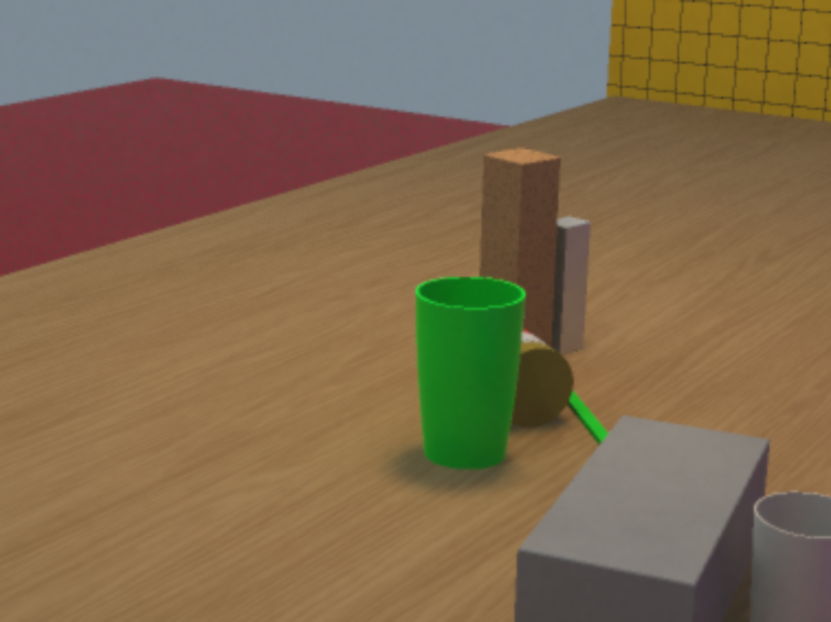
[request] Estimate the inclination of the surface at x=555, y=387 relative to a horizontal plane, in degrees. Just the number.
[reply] 90
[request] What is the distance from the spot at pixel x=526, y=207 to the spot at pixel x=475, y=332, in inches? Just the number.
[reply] 8.2
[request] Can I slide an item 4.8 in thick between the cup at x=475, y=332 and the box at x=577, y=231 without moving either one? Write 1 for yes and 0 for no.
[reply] 1
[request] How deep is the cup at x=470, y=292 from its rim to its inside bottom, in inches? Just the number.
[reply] 4.1
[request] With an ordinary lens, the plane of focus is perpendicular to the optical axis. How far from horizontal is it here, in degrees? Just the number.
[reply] 72
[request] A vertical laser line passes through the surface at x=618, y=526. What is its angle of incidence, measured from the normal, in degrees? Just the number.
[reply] 0
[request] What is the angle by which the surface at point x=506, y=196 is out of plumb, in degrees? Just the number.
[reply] 0
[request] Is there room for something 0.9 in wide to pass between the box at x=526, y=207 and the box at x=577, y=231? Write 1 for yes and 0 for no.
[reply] 0
